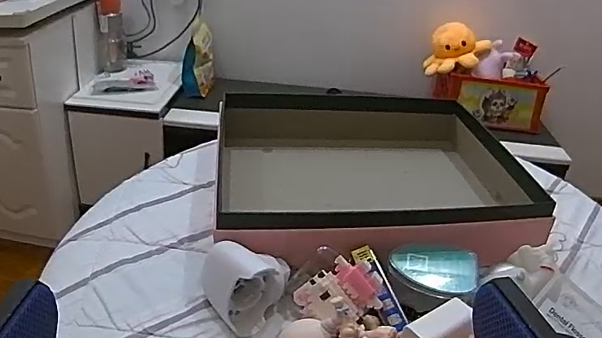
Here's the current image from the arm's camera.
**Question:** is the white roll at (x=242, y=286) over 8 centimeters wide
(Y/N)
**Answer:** N.

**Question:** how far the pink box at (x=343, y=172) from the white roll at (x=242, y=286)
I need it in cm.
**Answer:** 21.8 centimeters.

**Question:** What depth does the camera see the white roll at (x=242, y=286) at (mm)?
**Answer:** 333 millimeters.

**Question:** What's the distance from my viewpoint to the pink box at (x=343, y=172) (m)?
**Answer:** 0.517 meters.

